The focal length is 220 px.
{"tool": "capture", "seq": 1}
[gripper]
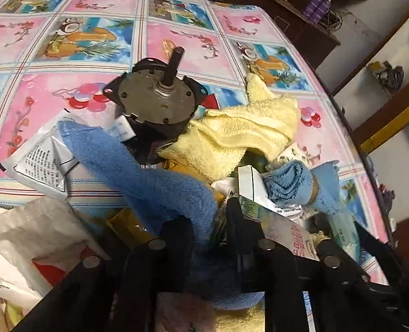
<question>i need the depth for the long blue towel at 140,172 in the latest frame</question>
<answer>Roughly 11.4 cm.</answer>
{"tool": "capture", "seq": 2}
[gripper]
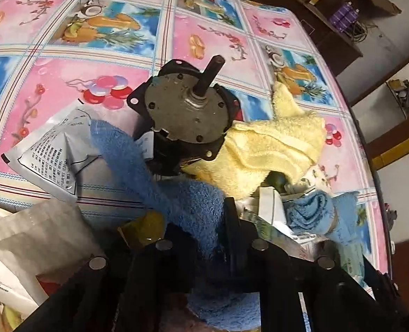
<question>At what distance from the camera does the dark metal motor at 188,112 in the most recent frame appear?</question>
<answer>Roughly 12.8 cm.</answer>
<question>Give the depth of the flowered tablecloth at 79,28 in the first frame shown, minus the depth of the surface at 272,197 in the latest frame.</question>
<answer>5.4 cm.</answer>
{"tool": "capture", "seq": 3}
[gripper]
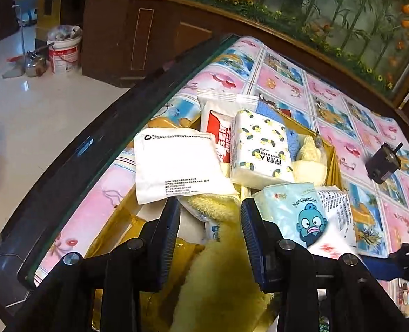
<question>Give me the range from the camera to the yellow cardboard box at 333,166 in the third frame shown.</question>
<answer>Roughly 24.6 cm.</answer>
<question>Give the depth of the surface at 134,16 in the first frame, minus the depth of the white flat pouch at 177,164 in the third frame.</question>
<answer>11.8 cm.</answer>
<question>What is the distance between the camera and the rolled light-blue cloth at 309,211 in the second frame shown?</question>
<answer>Roughly 14.7 cm.</answer>
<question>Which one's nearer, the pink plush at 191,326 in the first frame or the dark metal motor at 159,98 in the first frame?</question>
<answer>The pink plush.</answer>
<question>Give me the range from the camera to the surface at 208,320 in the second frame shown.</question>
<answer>Roughly 9.5 cm.</answer>
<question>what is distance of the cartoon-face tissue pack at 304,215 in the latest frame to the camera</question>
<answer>Roughly 13.7 cm.</answer>
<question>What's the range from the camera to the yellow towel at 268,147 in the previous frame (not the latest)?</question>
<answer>Roughly 16.6 cm.</answer>
